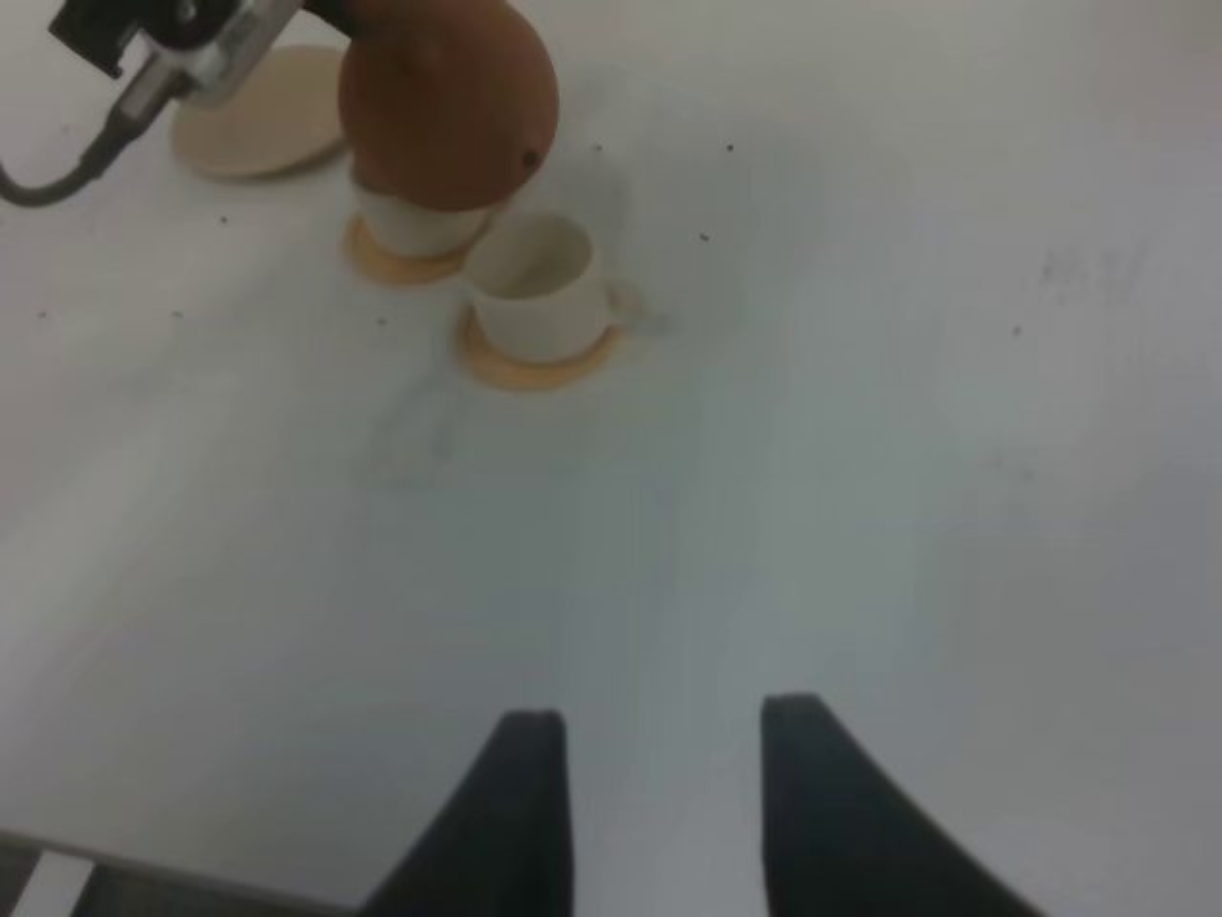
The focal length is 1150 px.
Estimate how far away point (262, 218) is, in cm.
58.1
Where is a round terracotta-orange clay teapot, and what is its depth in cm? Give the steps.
Pixel: (447, 81)
Edge pixels: (340, 106), (558, 106)
Size in pixels = 558 - 340 = 218 px
Real size ~ 8.5 cm
Depth = focal length * real size / size in pixels = 1150 * 8.5 / 218 = 44.8 cm
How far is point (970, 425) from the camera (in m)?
0.424
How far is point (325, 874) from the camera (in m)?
0.350
